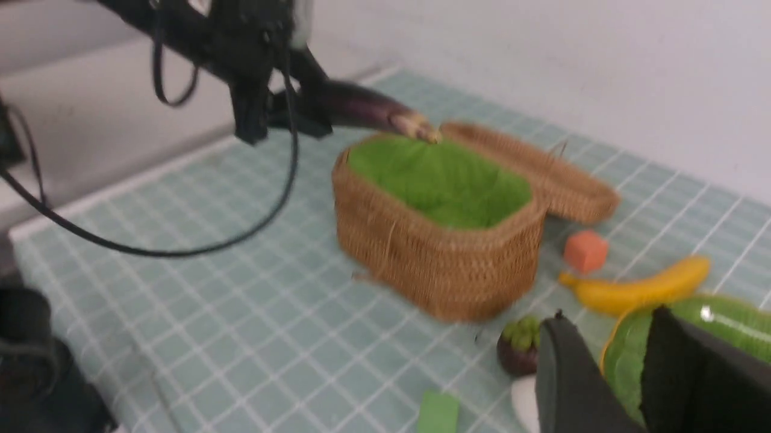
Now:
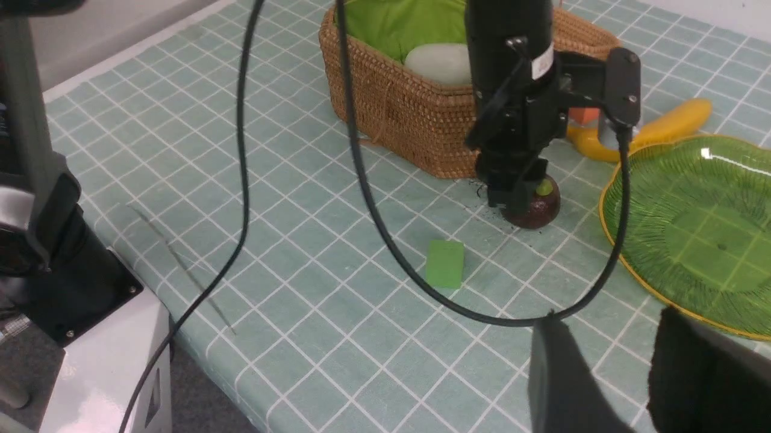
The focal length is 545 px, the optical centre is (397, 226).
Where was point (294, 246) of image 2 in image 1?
[282, 388]
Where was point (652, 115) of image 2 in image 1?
[650, 270]
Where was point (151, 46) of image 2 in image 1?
[169, 171]
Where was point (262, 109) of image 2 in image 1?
[269, 238]
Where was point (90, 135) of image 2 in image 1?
[94, 255]
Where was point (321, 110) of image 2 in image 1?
[326, 242]
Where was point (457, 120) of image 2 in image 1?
[457, 265]
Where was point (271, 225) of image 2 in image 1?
[261, 362]
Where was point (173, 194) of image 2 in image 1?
[167, 323]
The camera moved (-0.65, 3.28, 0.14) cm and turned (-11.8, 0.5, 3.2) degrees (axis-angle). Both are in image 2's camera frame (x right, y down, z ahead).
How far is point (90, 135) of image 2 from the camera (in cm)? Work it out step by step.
Match in image 1: (94, 255)
Lens distortion: small
Corrected for the turn = (94, 255) rotated by (11.8, -0.5, -3.2) degrees = (85, 159)
Shift in y = 159 - 135 = 24 px
Pixels from centre = 159 - 226 = -67 px
Depth = (focal length * move down - pixels from centre * move ahead) / shift = (545 * 3.28 - (-67) * 0.14) / 24 = (1787.6 - (-9.38)) / 24 = 1796.98 / 24 = 74.9 cm
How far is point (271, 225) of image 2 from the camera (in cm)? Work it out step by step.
Match in image 1: (261, 362)
Lens distortion: small
Corrected for the turn = (261, 362) rotated by (11.8, -0.5, -3.2) degrees = (265, 254)
Shift in y = 254 - 225 = 29 px
Pixels from centre = 254 - 226 = 28 px
Depth = (focal length * move down - pixels from centre * move ahead) / shift = (545 * 3.28 - 28 * 0.14) / 29 = (1787.6 - 3.92) / 29 = 1783.68 / 29 = 61.5 cm
